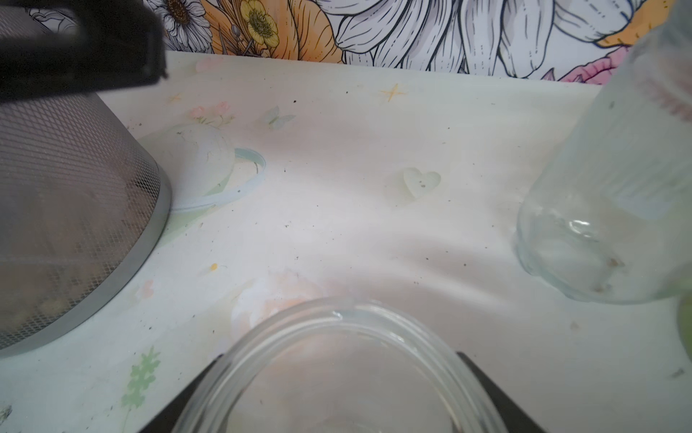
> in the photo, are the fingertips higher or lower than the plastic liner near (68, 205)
The fingertips are lower in the photo.
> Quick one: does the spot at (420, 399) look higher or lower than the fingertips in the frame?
In the frame, the spot at (420, 399) appears lower than the fingertips.
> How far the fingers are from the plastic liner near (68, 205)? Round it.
My estimate: 21 cm.
